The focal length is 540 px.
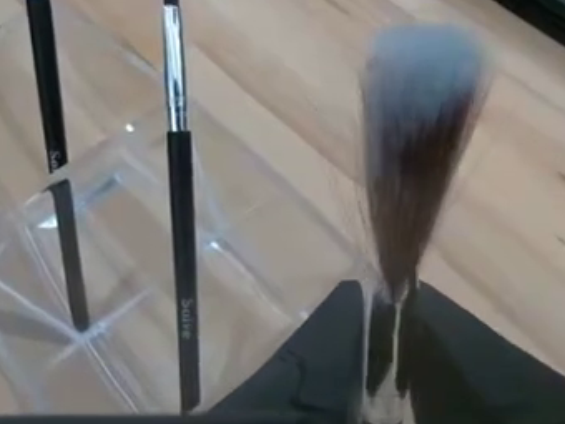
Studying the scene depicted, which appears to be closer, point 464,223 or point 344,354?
point 344,354

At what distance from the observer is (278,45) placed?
0.261 meters

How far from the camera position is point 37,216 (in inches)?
8.74

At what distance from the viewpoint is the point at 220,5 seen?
0.276 m

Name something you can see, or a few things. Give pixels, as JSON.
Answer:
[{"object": "fluffy-tipped brush", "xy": [416, 108]}, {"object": "bristles", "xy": [412, 168]}]

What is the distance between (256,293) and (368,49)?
0.130 metres

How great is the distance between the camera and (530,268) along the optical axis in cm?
20.0

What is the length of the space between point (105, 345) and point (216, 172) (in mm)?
79

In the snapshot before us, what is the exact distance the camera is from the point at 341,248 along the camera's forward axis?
0.209 m

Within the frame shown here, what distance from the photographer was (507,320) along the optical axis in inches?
7.53

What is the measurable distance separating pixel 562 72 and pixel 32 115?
0.244 metres

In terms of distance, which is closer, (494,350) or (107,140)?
(494,350)

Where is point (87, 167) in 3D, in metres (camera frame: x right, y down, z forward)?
(-0.080, -0.019, 0.232)

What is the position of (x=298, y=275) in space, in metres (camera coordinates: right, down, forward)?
(0.007, 0.024, 0.204)

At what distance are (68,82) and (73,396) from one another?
0.141 m

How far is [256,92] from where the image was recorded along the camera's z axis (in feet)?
0.813

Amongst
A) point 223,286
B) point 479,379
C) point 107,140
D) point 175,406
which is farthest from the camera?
point 107,140

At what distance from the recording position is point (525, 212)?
212 mm
